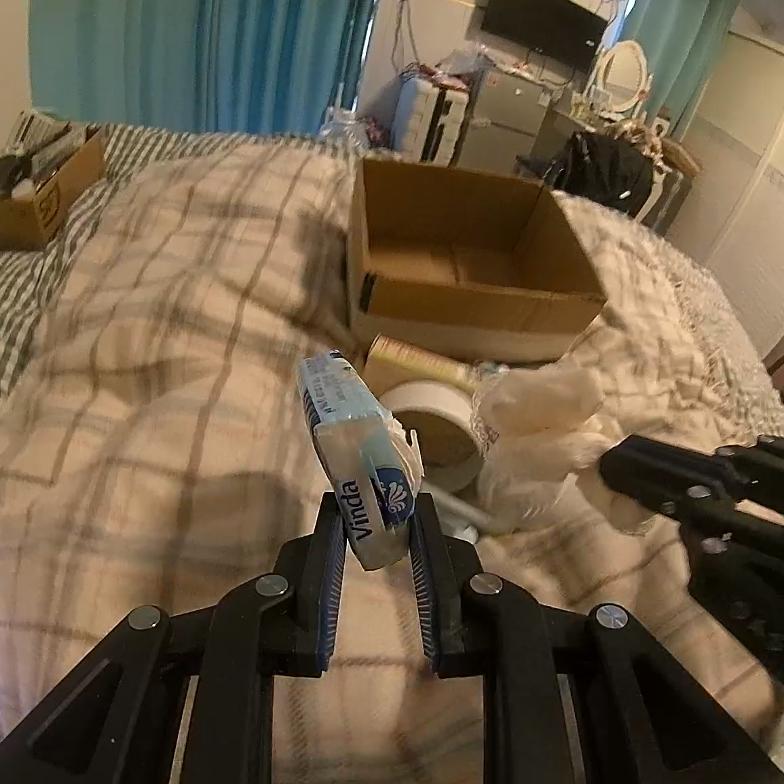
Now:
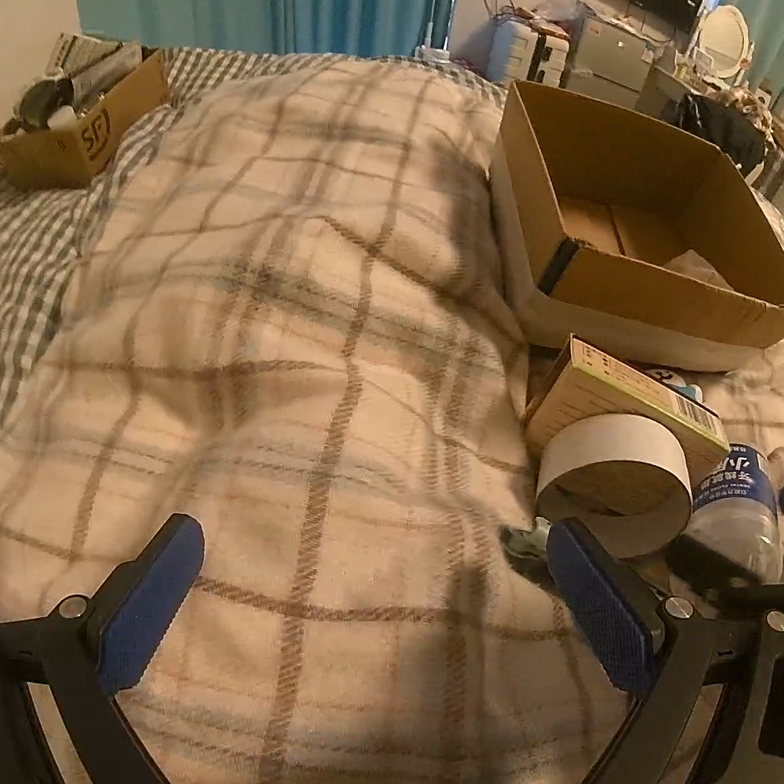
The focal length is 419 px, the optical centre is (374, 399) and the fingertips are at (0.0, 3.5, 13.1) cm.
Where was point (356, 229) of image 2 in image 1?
[234, 280]
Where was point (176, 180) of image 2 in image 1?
[116, 249]
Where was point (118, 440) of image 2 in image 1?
[84, 414]
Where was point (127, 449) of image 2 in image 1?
[90, 418]
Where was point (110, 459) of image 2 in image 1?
[79, 423]
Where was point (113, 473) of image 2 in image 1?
[81, 431]
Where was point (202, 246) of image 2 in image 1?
[138, 294]
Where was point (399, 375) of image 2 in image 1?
[259, 368]
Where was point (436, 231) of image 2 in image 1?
[289, 280]
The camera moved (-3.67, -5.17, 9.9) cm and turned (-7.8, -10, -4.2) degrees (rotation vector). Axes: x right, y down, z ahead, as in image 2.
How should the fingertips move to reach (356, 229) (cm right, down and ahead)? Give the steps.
Match in image 1: (234, 280)
Lens distortion: too large to triangulate
Depth by eye ≈ 19.1 cm
Right of the camera ≈ -0.8 cm
Down from the camera ≈ -8.3 cm
Offset = (right, down, depth) − fingertips = (-0.8, -8.3, 19.1) − (0.0, 3.5, 13.1) = (-0.8, -11.8, 6.0) cm
Between the fingers? no
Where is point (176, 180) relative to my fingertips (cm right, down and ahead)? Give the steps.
Match in image 1: (116, 249)
Lens distortion: too large to triangulate
Depth by eye ≈ 23.7 cm
Right of the camera ≈ -13.7 cm
Down from the camera ≈ -15.1 cm
Offset = (right, down, depth) − fingertips = (-13.7, -15.1, 23.7) − (0.0, 3.5, 13.1) = (-13.7, -18.6, 10.6) cm
Between the fingers? no
